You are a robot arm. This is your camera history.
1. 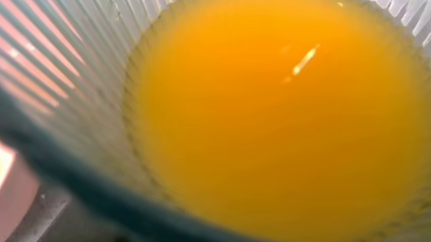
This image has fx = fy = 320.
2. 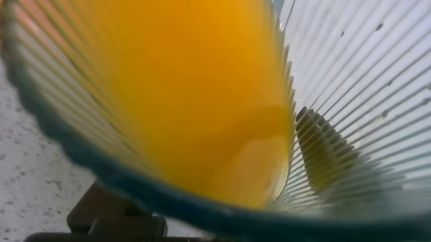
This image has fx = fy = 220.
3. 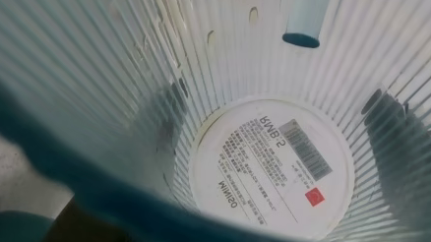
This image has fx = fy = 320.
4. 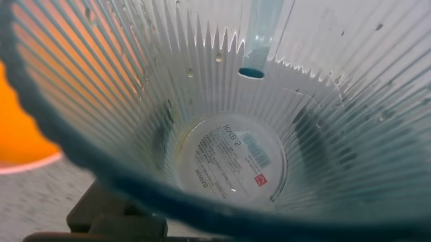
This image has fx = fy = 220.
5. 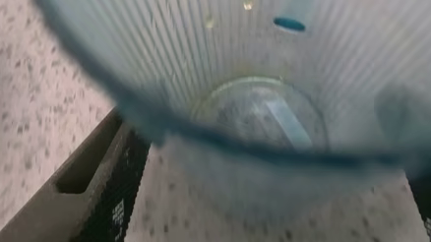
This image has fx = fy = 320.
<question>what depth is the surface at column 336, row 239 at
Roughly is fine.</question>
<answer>Roughly 128 millimetres from the viewpoint.</answer>
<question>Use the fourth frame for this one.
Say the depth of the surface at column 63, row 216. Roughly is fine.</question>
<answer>Depth: 226 millimetres.</answer>
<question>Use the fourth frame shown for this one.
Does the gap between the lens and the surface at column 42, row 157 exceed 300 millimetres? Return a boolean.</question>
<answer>False</answer>
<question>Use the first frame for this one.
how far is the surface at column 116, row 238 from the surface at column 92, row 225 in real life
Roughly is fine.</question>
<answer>roughly 8 millimetres</answer>
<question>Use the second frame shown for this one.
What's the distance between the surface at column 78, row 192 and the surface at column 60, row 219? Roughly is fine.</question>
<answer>approx 21 millimetres</answer>
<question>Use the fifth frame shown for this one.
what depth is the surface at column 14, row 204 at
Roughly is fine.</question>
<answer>It's 141 millimetres away.</answer>
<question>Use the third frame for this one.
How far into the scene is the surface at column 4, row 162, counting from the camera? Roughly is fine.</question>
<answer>Around 308 millimetres.</answer>
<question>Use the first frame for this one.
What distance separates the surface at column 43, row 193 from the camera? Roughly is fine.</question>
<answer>Maybe 229 millimetres.</answer>
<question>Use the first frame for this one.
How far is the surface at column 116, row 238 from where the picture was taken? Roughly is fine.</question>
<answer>I'd estimate 81 millimetres.</answer>
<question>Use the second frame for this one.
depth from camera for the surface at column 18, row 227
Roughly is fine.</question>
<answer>Somewhere near 136 millimetres.</answer>
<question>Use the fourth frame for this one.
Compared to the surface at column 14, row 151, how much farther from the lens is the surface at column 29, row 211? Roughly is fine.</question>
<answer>31 millimetres.</answer>
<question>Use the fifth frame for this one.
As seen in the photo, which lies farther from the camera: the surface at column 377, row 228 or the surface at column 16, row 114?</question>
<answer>I think the surface at column 16, row 114.</answer>
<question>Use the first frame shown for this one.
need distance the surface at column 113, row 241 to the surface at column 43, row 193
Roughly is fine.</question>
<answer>approx 175 millimetres</answer>
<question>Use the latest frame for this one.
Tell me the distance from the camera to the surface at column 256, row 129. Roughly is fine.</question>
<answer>The camera is 150 millimetres from the surface at column 256, row 129.</answer>
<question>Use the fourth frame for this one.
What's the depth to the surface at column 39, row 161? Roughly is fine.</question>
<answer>It's roughly 175 millimetres from the lens.</answer>
